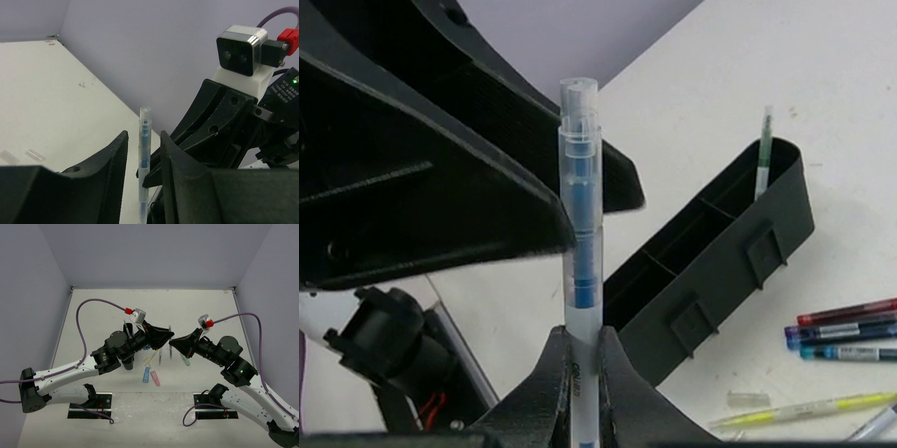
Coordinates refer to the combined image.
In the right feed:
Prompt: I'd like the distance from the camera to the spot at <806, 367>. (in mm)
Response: 442

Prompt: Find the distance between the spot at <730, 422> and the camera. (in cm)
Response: 43.6

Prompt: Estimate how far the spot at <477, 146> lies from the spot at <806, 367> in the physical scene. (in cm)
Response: 40.0

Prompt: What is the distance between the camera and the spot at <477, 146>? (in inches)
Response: 4.9

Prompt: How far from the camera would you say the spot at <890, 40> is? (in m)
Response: 0.641

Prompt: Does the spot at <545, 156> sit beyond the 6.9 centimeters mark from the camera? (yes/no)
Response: Yes.

